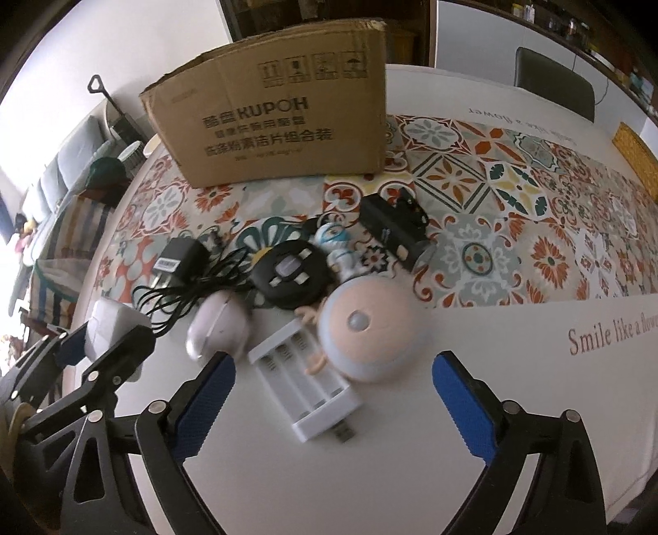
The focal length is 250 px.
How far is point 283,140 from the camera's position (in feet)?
0.672

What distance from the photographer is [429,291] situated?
18.5 cm

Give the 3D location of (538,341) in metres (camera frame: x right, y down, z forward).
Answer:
(0.169, 0.048, 0.153)

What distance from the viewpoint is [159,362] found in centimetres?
18.5

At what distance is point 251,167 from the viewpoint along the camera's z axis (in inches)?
9.32

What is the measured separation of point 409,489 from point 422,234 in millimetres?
186

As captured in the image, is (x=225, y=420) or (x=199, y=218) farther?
(x=199, y=218)

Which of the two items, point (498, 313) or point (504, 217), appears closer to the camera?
point (498, 313)

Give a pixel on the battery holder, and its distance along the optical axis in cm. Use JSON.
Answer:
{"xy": [304, 383], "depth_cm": 16.3}

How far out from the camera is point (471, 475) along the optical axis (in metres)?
0.121

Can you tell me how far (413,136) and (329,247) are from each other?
212 millimetres

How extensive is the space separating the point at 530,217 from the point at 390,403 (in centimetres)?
23.4

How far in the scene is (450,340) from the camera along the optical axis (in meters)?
0.167

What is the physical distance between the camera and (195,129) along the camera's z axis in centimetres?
18.7

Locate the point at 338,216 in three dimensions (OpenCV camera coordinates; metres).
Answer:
(0.005, -0.061, 0.226)

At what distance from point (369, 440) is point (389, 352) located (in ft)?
0.216

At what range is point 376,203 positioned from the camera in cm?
19.3

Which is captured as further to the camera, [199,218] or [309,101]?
[199,218]
